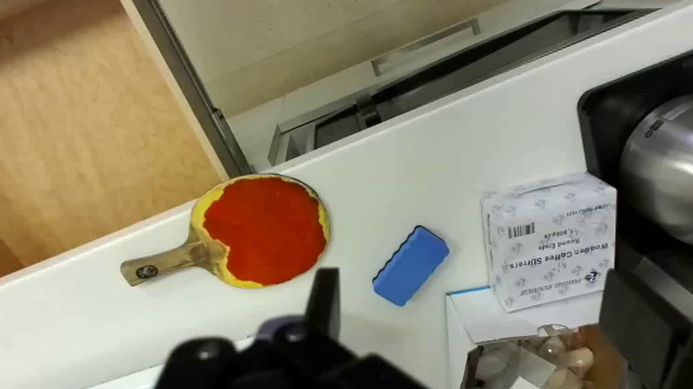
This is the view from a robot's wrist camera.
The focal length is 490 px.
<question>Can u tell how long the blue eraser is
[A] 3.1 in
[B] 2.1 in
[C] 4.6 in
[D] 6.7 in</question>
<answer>C</answer>
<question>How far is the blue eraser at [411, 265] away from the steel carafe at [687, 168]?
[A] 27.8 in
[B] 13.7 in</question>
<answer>B</answer>
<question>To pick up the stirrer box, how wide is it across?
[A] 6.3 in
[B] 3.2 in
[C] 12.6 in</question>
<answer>A</answer>
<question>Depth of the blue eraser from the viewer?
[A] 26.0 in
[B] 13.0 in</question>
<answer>A</answer>
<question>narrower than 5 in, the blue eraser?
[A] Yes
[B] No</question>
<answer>A</answer>
